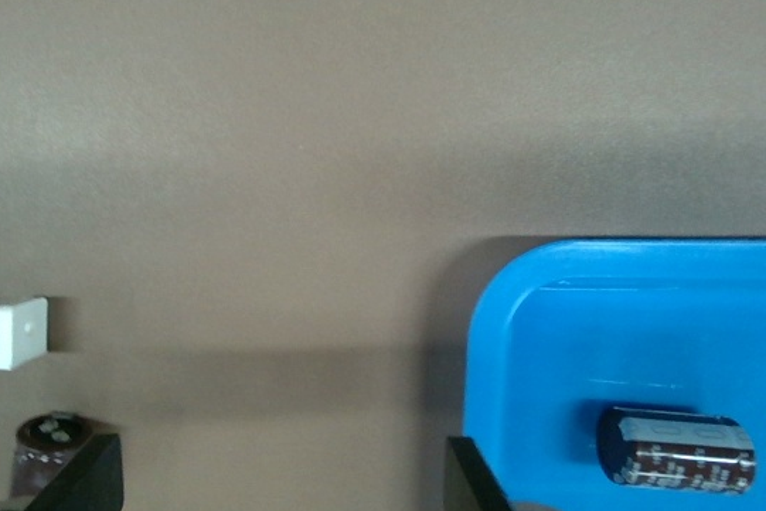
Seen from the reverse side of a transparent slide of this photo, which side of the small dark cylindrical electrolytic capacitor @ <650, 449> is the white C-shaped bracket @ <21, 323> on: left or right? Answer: Right.
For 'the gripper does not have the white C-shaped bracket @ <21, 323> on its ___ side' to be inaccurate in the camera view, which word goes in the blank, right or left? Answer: Left.
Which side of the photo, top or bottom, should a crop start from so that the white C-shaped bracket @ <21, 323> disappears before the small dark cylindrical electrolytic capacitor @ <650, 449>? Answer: Top.
